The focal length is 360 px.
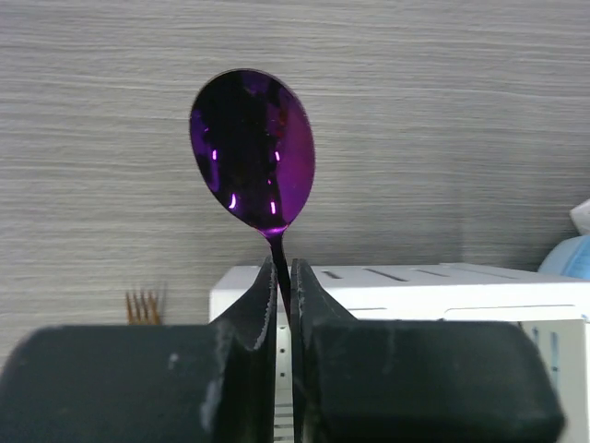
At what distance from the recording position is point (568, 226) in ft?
1.029

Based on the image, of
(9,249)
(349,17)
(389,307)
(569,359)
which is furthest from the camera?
(349,17)

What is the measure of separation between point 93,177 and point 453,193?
291mm

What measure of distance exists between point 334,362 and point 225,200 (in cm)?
9.9

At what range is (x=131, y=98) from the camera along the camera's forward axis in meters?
0.284

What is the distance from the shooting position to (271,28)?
0.977 feet

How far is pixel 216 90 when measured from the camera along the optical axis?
0.362 ft

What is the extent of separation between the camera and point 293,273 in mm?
130

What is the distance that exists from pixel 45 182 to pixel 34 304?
9.3 cm

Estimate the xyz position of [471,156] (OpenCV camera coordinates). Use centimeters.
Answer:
(15.1, -5.7, 30.8)

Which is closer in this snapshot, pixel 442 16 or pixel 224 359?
pixel 224 359

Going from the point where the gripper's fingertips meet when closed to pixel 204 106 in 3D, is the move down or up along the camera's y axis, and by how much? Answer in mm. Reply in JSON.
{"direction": "up", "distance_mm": 54}

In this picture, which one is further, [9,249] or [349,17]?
[349,17]

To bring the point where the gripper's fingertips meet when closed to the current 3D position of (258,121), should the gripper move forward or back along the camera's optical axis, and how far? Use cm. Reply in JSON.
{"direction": "back", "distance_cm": 3.4}

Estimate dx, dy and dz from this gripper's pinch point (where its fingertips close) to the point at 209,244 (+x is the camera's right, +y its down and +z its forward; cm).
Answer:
(-6.4, -0.2, 13.5)

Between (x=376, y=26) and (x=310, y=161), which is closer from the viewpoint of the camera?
(x=310, y=161)

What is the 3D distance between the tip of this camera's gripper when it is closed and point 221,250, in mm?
146

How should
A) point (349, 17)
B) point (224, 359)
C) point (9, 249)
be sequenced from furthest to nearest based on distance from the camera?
point (349, 17) → point (9, 249) → point (224, 359)

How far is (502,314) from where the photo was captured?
16.7 centimetres

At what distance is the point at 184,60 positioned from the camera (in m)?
0.290

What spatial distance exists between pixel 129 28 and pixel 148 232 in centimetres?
16.4

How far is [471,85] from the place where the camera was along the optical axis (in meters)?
0.312

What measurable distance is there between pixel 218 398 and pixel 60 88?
0.326m

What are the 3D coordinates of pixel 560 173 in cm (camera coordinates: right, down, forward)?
(23.4, -4.4, 31.5)

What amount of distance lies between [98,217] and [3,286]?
8.5 centimetres

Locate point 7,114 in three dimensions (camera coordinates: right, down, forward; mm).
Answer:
(-221, -83, 275)

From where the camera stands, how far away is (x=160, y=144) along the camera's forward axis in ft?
0.934
